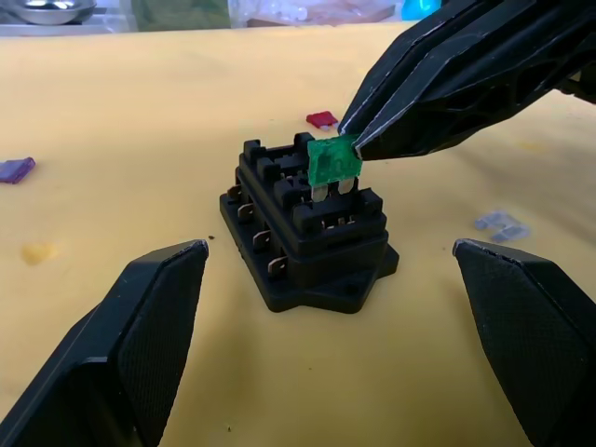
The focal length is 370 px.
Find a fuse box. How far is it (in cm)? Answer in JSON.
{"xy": [306, 233], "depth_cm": 11.5}
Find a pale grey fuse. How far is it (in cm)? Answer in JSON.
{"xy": [499, 221], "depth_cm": 17.0}
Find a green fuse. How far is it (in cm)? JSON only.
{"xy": [332, 161], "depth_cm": 10.4}
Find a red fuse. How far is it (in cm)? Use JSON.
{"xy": [322, 120], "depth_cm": 24.2}
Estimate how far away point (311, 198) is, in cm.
12.6
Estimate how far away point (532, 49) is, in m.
0.083
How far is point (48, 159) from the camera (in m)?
0.192
